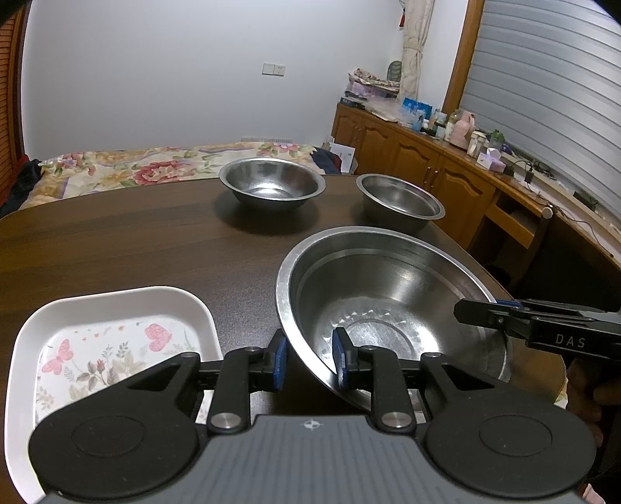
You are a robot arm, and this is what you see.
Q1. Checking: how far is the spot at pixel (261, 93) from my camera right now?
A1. Approximately 1769 millimeters

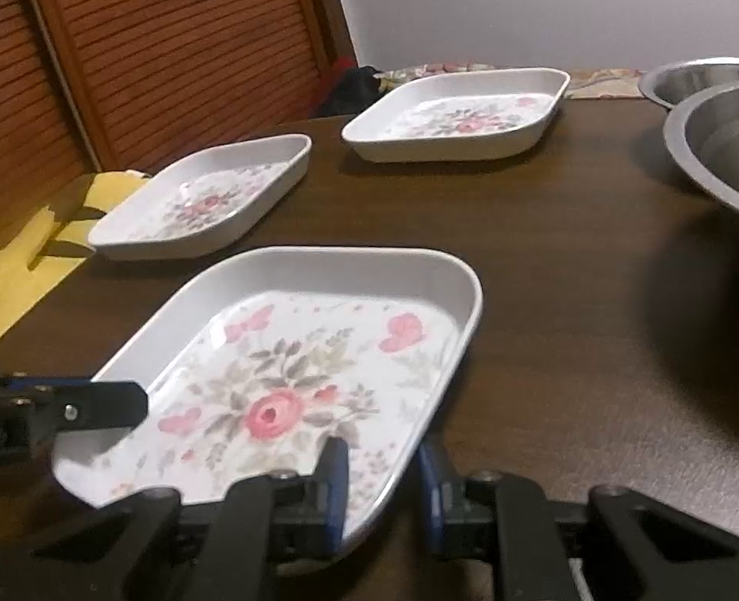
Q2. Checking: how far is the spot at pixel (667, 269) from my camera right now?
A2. Approximately 208 millimeters

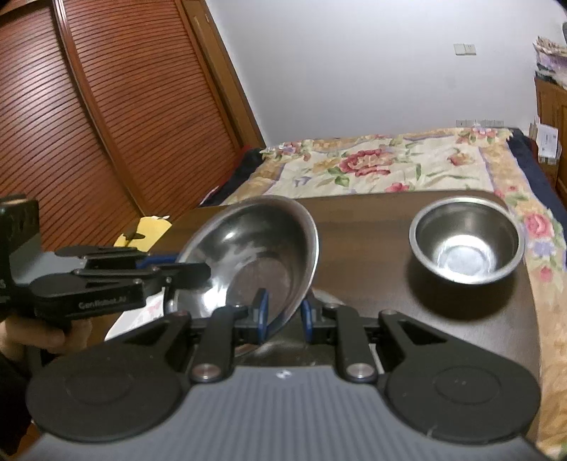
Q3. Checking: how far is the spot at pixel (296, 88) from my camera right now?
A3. Approximately 1963 millimeters

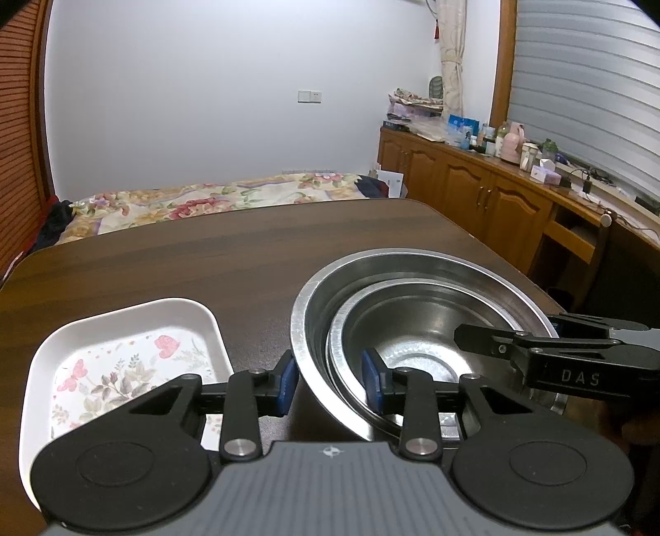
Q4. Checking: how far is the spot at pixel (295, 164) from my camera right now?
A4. Approximately 2054 millimeters

